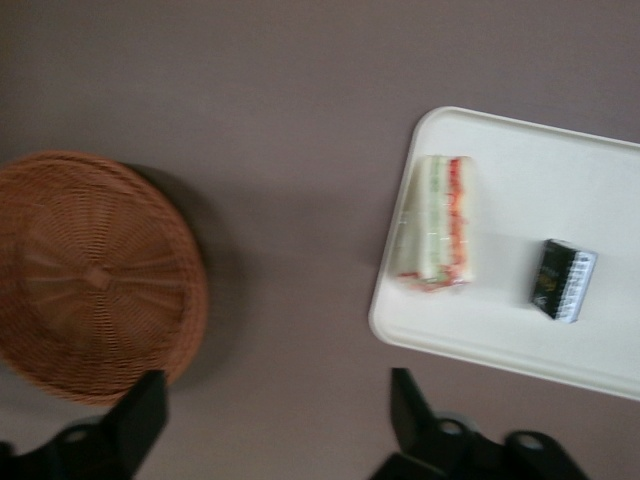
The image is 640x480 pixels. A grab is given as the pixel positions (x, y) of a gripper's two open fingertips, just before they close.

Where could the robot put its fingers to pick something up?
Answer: [[544, 318], [574, 239]]

